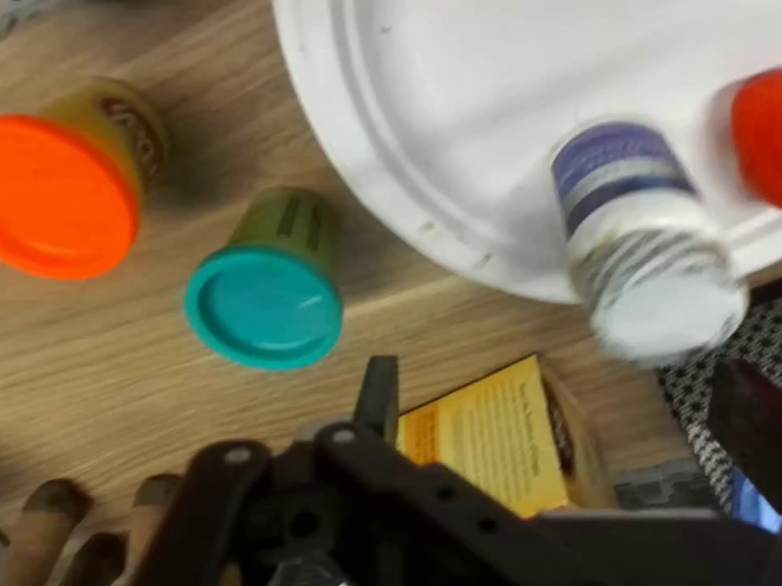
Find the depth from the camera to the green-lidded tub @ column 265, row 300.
19.5 centimeters
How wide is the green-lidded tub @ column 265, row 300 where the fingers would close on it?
4.6 centimeters
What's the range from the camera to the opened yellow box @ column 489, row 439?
26.3 centimeters
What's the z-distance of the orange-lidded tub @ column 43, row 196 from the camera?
17.2 centimeters
